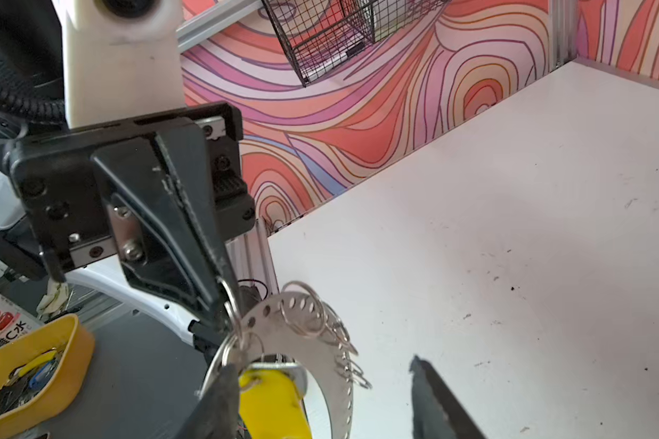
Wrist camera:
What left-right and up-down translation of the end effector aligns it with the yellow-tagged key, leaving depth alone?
left 0.015 m, then down 0.033 m

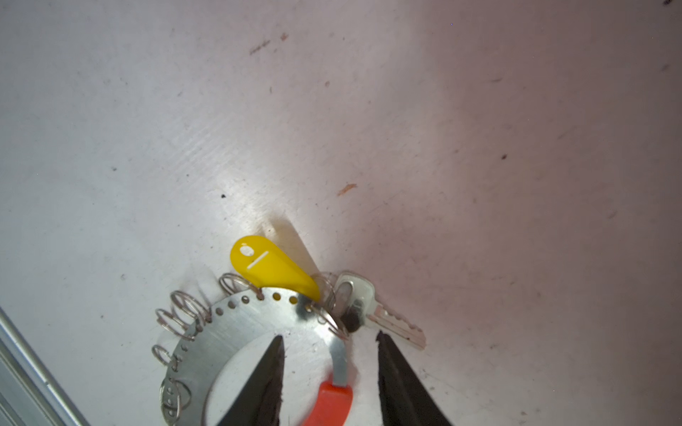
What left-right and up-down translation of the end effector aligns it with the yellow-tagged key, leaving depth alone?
left 0.028 m, then up 0.020 m

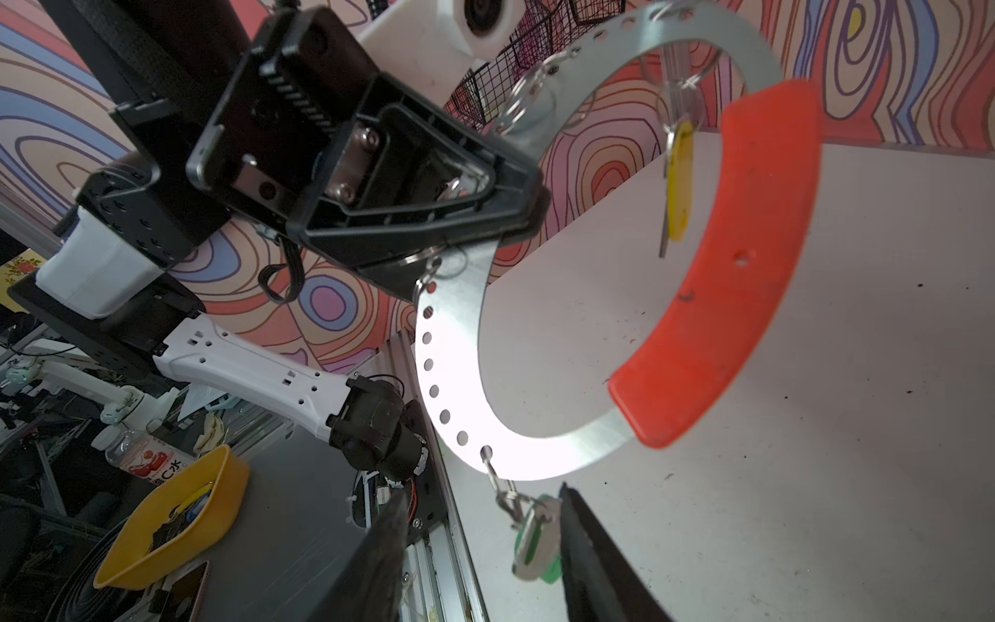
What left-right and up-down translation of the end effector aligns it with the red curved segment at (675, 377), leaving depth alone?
right 0.042 m, then up 0.044 m

